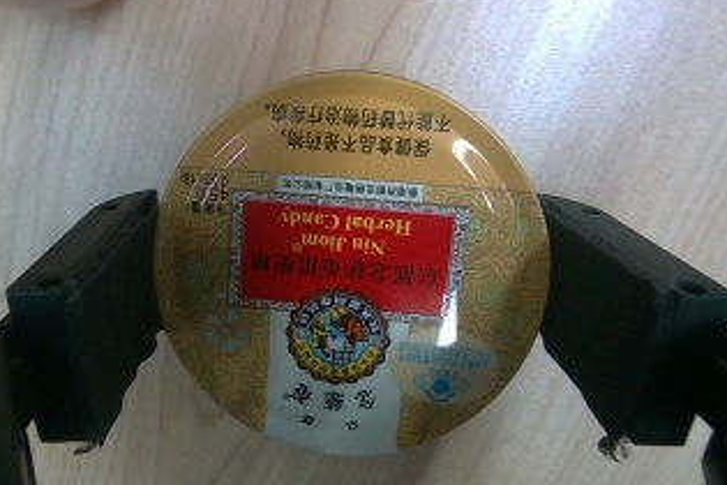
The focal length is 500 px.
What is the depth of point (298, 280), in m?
0.084
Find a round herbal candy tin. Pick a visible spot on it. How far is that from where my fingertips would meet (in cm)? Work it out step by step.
Where the fingertips would meet: at (338, 241), depth ≈ 11.4 cm
Round herbal candy tin: at (354, 259), depth ≈ 8.2 cm
Forward = object depth - fingertip depth = 8.2 - 11.4 = -3.2 cm
Right of the fingertips ≈ 0.0 cm
Down from the fingertips ≈ 0.1 cm
Distance = √(forward² + right² + down²) = √((-3.2)² + 0.0² + 0.1²) = 3.2 cm
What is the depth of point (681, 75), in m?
0.099
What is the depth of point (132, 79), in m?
0.110
